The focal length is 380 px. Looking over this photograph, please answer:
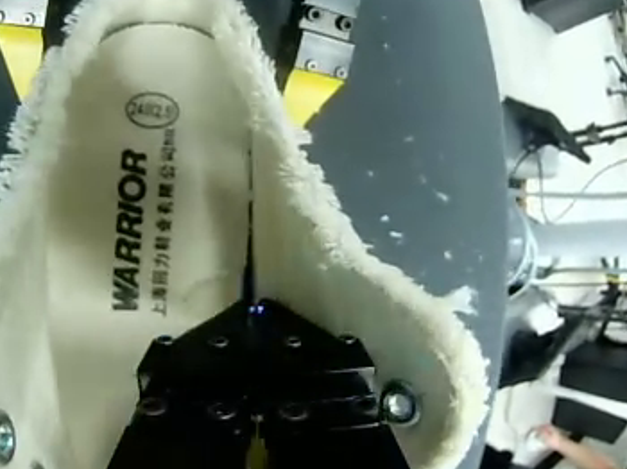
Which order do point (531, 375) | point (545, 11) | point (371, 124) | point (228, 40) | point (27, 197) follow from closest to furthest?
1. point (27, 197)
2. point (228, 40)
3. point (371, 124)
4. point (531, 375)
5. point (545, 11)

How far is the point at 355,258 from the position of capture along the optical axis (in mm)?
84

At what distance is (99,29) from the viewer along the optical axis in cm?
8.3

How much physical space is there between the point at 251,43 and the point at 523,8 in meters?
2.133

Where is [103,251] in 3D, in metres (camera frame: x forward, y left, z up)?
(0.101, 0.062, -0.007)

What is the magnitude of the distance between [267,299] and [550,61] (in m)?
2.368

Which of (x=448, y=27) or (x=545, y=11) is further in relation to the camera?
(x=545, y=11)

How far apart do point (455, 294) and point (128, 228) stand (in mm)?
174

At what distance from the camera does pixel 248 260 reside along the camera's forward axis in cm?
12.0

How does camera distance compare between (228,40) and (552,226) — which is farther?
(552,226)

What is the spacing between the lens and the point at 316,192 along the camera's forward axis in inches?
3.60

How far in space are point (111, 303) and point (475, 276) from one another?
0.194 meters

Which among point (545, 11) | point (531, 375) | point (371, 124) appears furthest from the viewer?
point (545, 11)

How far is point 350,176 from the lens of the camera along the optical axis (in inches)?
6.71

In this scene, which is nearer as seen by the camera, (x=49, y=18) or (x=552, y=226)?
(x=49, y=18)

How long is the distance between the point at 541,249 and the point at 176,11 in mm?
975

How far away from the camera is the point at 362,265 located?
83 mm

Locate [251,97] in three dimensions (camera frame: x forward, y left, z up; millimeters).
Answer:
(97, 16, 37)

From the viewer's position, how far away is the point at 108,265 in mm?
102

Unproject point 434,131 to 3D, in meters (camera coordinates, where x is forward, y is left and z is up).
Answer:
(0.198, -0.068, 0.054)

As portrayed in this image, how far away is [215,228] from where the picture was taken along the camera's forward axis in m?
0.116

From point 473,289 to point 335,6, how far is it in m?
0.175

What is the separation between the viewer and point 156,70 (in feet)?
0.341
